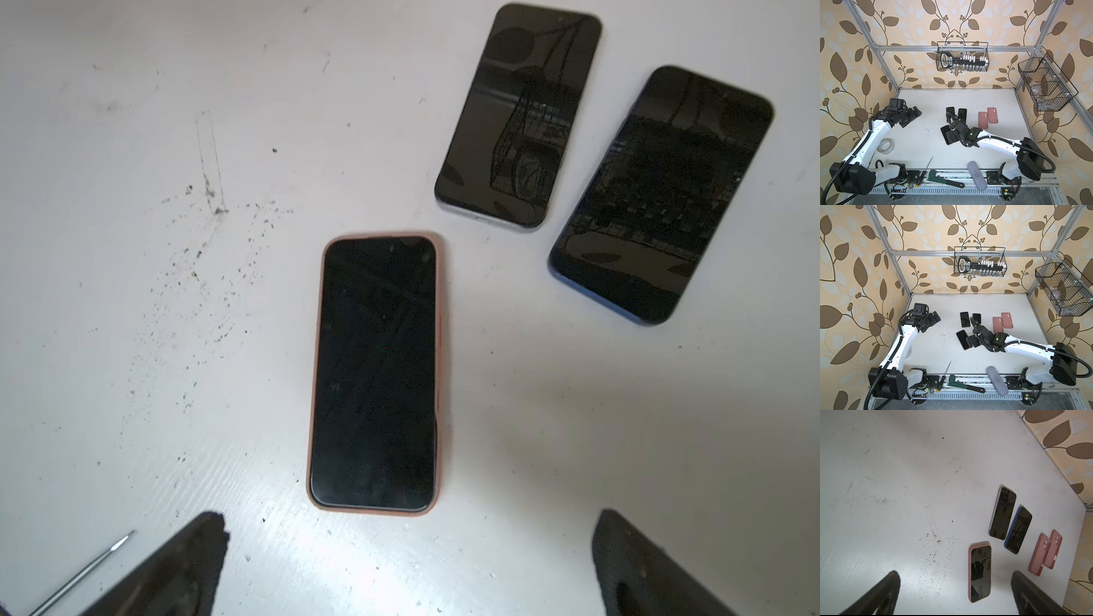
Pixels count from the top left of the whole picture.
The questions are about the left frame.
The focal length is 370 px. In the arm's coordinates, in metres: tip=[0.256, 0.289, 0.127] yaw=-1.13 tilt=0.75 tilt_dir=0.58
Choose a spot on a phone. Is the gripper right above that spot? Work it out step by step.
Phone: pixel (375, 372)
Spot straight below the gripper: (428, 480)
Error right in the picture ≈ -0.029 m
Error up in the picture ≈ 0.055 m
Picture right, in the arm's axes = (cos(yaw), sin(yaw)) = (cos(-1.13), sin(-1.13)) = (0.427, -0.904)
Picture up, in the arm's axes = (-sin(yaw), cos(yaw)) = (0.904, 0.427)
Move = error right * picture right + error up * picture up = -0.029 * (0.427, -0.904) + 0.055 * (0.904, 0.427) = (0.037, 0.050) m
New position = tip + move = (0.256, 0.289) + (0.037, 0.050) = (0.293, 0.339) m
Length of the move = sqrt(0.037^2 + 0.050^2) = 0.062 m
Lined up (within 0.02 m)? 0.062 >= 0.02, so no
